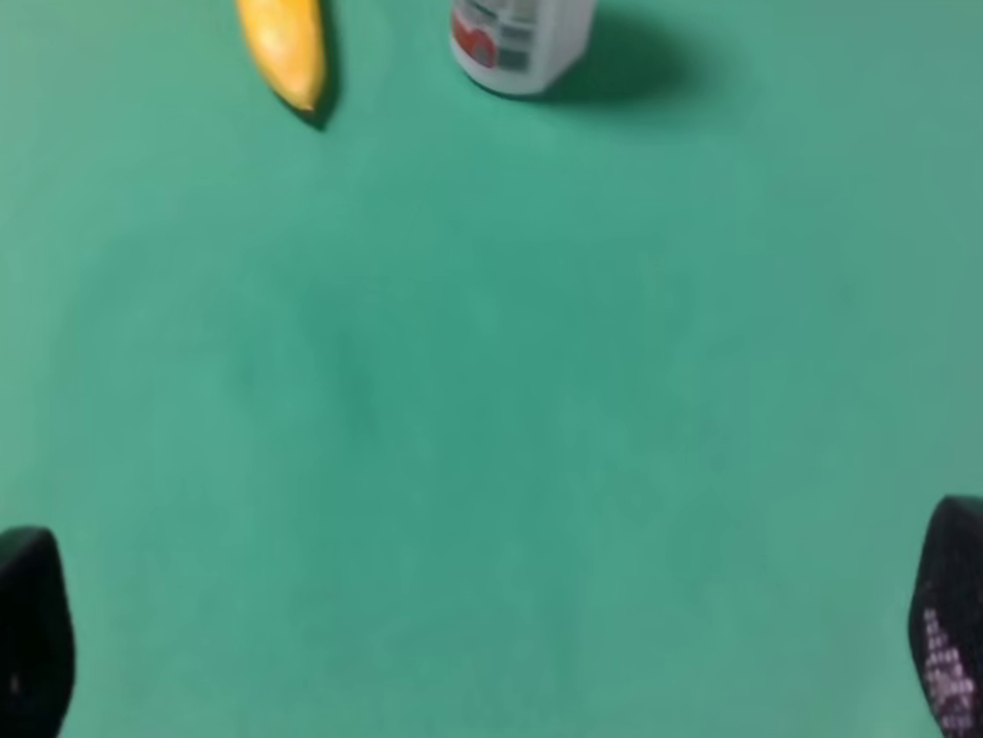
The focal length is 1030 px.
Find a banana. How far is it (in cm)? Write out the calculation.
Location: (278, 9)
Edges: (242, 24), (321, 10)
Size in the image = √((321 − 242)² + (24 − 10)²) = 80 px
Real size ≈ 3.2 cm
Depth = focal length × real size ÷ size in the image = 1030 × 3.2 ÷ 80 = 41.2 cm
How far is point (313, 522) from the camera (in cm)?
34.7
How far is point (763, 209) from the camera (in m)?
0.411
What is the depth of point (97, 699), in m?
0.320
